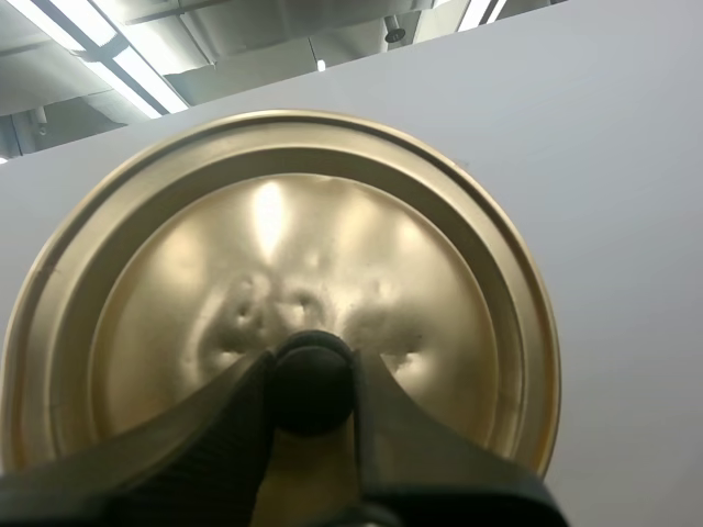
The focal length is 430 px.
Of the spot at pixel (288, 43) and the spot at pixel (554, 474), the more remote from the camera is the spot at pixel (288, 43).
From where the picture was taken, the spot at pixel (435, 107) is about 40.8 cm away.
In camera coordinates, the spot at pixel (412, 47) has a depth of 41.3 cm.
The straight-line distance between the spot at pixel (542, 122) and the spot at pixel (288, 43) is 316.1 cm.
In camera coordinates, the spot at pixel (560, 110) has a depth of 40.8 cm.
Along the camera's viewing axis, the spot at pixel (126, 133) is 41.2 cm out.
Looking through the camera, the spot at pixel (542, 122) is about 40.8 cm away.
